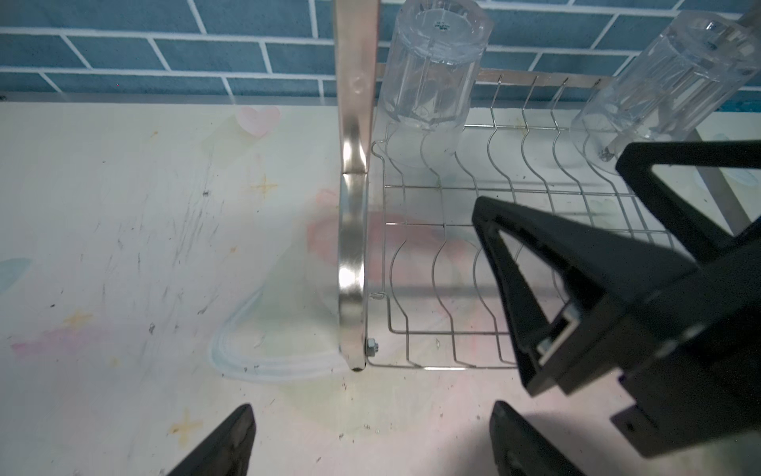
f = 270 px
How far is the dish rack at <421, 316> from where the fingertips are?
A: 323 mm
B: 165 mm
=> B
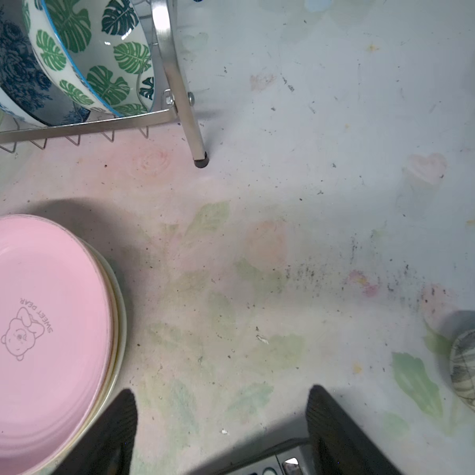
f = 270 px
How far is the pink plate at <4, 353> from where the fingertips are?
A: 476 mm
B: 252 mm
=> B
